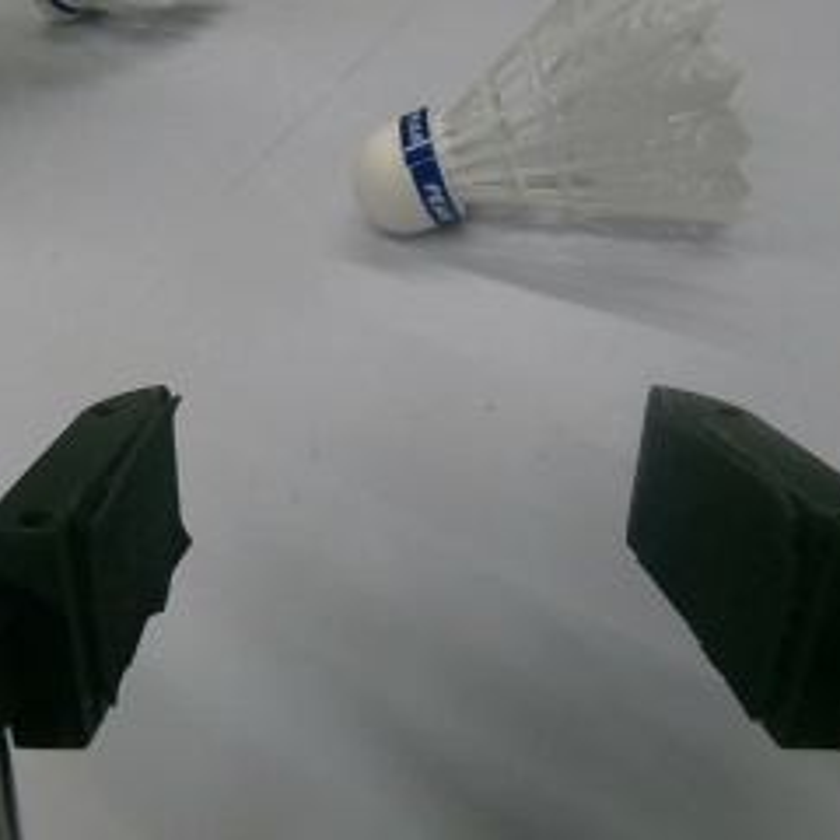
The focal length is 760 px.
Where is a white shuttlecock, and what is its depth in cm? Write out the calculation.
Location: (589, 131)
Endpoints: (399, 119), (728, 111)
Span in the image = sqrt((728 - 399)**2 + (119 - 111)**2) = 329 px
True span ~ 6.6 cm
Depth = focal length * true span / span in the image = 760 * 6.6 / 329 = 15.2 cm
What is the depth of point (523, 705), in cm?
11.4
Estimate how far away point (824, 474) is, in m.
0.073
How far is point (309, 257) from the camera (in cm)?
18.6
